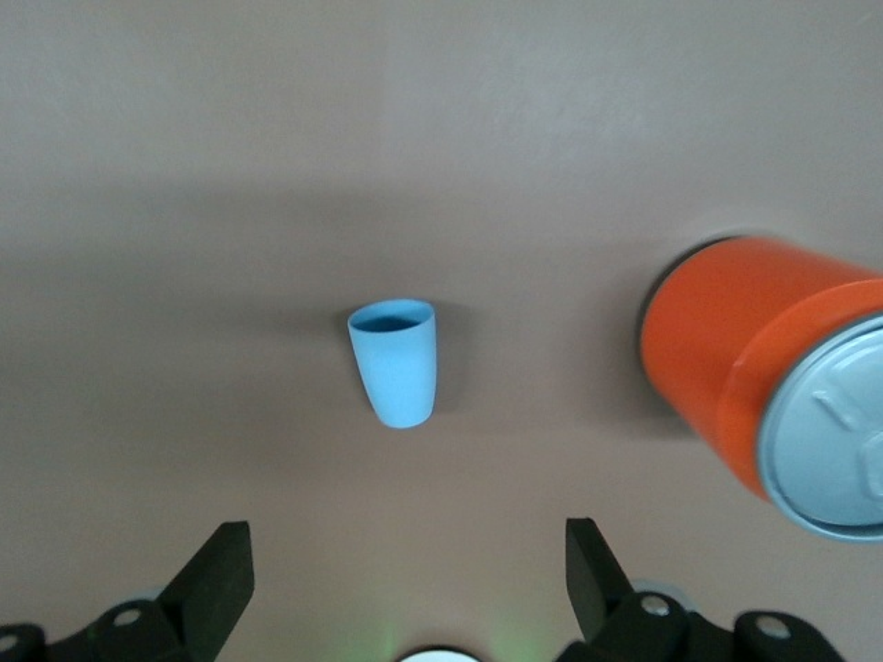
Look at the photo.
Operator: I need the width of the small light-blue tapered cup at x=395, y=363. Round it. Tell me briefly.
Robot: The small light-blue tapered cup at x=395, y=363: about 7 centimeters.
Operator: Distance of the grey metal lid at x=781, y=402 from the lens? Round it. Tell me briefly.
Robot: About 32 centimeters.
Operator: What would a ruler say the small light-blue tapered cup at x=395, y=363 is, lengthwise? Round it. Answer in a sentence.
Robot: It's 12 centimeters long.
